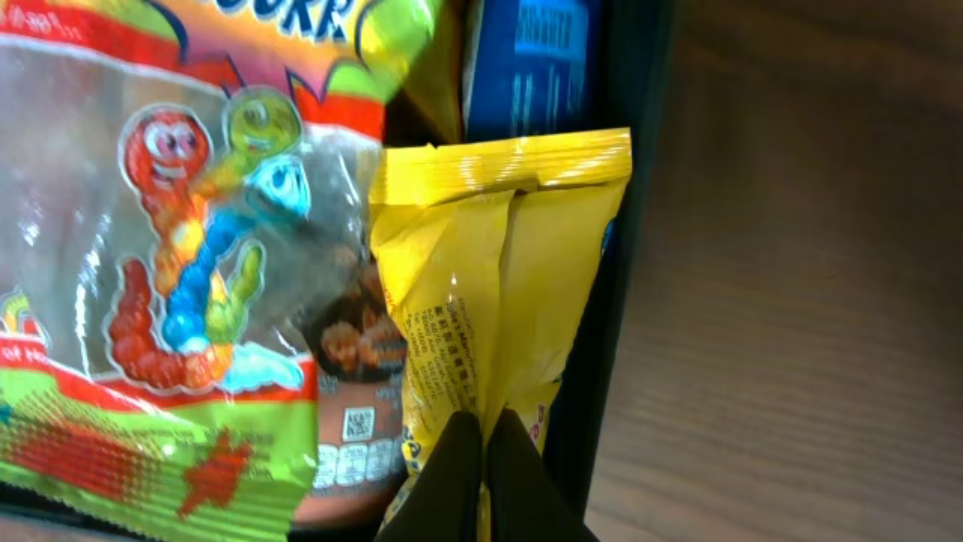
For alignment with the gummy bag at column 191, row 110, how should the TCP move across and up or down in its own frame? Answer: You'd move 2.4 inches to the left and 2.3 inches up.
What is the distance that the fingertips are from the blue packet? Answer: Estimated at 3.9 inches.
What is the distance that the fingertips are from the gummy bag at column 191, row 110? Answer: Estimated at 3.7 inches.
